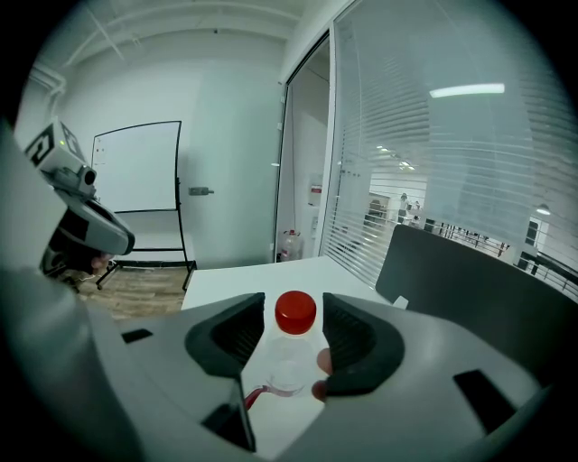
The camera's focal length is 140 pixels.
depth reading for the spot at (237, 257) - 149.5 cm.
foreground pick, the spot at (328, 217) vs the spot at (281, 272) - The spot at (281, 272).
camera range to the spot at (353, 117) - 49.3 cm.
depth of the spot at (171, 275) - 132.4 cm.
